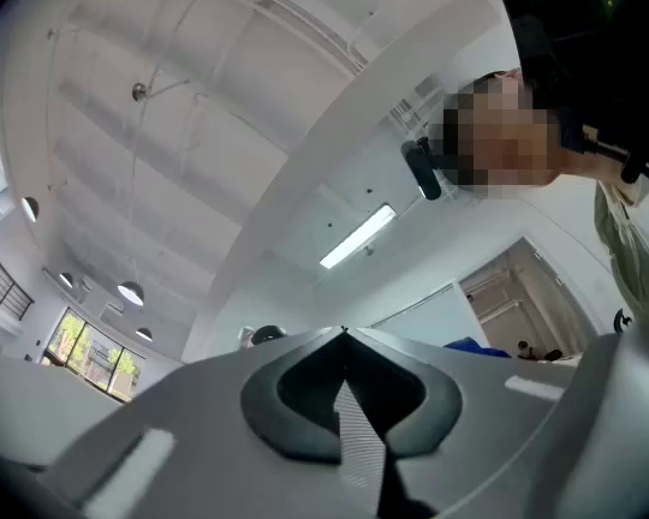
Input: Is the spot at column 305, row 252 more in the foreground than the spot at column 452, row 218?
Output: Nope
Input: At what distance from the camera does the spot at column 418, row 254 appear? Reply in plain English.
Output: About 2.48 meters from the camera.
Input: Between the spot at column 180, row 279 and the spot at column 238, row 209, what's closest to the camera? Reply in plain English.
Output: The spot at column 238, row 209 is closest.
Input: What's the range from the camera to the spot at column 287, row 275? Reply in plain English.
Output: Roughly 3.60 meters.
